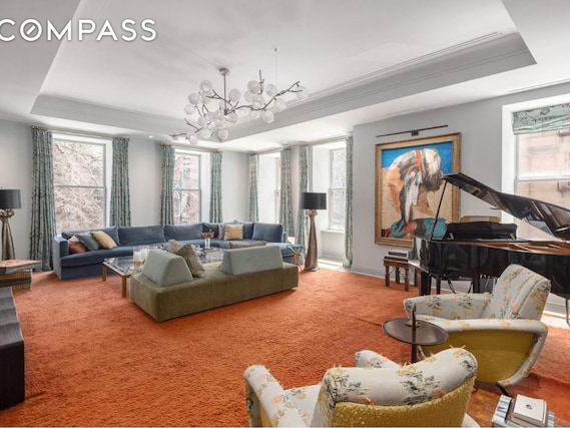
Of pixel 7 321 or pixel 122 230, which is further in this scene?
pixel 122 230

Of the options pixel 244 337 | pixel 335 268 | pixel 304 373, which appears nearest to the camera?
pixel 304 373

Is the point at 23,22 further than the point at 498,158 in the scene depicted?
No

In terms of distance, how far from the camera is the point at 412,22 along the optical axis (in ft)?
10.1

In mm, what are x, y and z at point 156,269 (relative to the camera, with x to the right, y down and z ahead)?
(-1468, 633, 3786)

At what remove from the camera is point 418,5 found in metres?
2.82

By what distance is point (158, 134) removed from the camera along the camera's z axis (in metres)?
6.83

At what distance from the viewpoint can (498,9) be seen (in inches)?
111

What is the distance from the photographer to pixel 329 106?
527 cm

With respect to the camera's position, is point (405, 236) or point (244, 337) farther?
point (405, 236)

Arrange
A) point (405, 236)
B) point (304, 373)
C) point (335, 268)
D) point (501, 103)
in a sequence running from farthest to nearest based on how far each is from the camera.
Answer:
point (335, 268) > point (405, 236) > point (501, 103) > point (304, 373)

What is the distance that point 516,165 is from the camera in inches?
176

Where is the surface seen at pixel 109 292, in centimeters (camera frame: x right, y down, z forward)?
(-248, 111, 470)

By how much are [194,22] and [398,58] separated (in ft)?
7.75

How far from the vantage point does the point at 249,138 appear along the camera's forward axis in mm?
7197

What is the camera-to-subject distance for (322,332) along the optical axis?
10.7ft

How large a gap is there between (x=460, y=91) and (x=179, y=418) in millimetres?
4504

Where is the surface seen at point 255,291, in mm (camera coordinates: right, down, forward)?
(-381, 1023, 4325)

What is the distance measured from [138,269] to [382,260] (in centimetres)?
389

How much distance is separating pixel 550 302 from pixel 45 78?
22.9 feet

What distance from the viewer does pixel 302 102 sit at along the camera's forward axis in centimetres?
564

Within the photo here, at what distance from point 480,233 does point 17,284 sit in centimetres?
622

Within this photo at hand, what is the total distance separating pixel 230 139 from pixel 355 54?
4.27 metres
